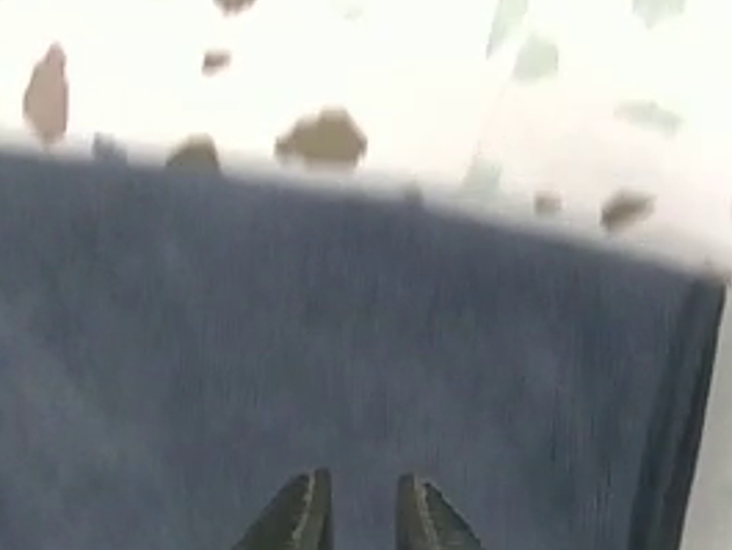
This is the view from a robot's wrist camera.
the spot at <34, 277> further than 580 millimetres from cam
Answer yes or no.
No.
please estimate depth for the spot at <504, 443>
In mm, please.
Roughly 214 millimetres.
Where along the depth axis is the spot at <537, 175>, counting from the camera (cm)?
Depth: 21.6 centimetres.
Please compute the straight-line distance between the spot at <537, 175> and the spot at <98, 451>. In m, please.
About 0.114 metres.
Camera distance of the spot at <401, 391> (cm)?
22.0 centimetres, roughly.
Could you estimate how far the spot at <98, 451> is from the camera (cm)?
It's roughly 24.2 centimetres from the lens.
